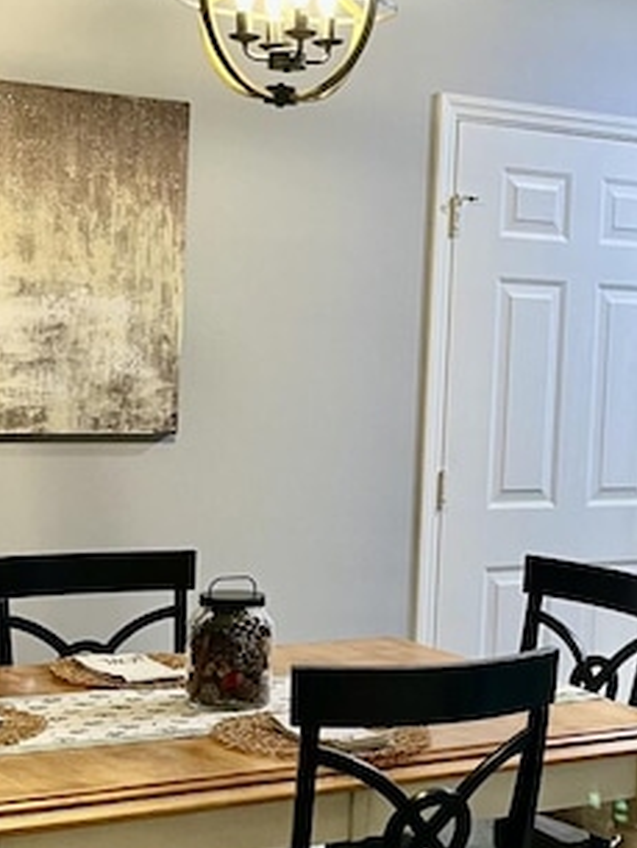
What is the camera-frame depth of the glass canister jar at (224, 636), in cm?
306.1
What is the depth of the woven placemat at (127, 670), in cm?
330.3
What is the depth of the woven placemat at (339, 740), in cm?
290.0
